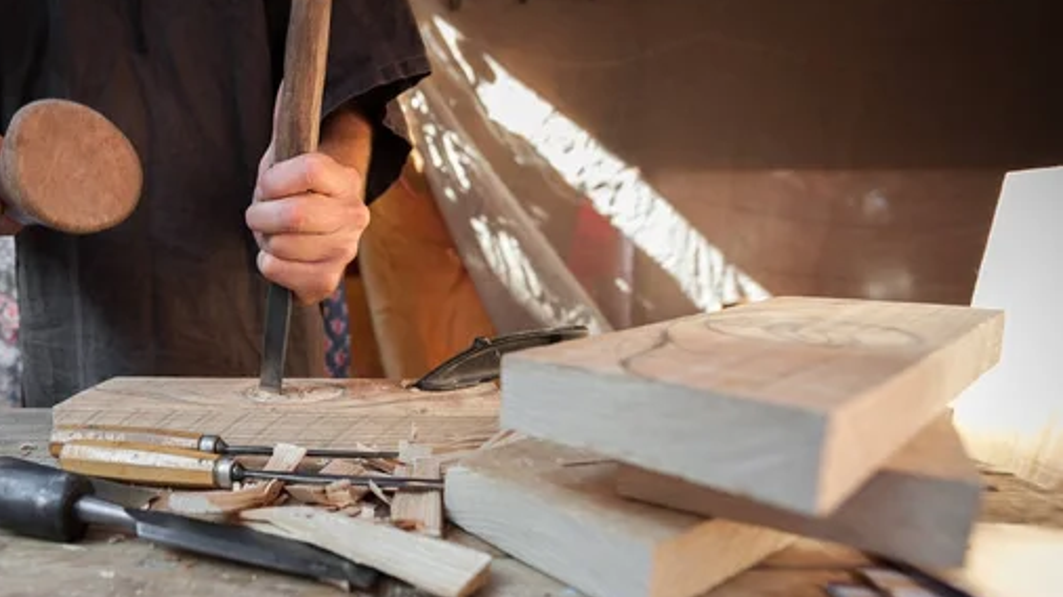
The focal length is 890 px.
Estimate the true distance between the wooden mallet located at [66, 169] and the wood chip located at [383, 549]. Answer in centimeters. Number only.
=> 39.0
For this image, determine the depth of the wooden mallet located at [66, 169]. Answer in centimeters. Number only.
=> 62.0
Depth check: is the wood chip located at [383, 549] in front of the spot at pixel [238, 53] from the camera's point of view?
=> Yes
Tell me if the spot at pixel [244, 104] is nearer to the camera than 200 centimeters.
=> Yes
